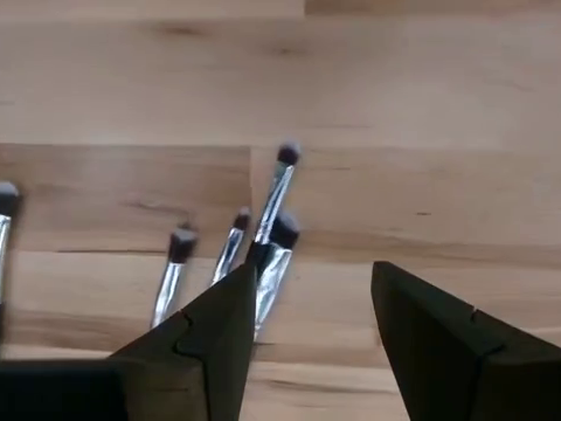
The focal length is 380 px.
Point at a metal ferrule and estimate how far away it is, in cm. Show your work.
Pixel: (283, 174)
Endpoints: (258, 243), (286, 166)
Size in the image = sqrt((286 - 258)^2 + (243 - 166)^2) = 82 px
Physical size: about 3.1 cm
Depth = focal length * physical size / size in the image = 380 * 3.1 / 82 = 14.4 cm
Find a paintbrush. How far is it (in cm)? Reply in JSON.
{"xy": [2, 194], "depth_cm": 15.0}
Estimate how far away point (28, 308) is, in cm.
16.3
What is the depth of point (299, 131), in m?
0.14
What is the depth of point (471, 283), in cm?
14.2
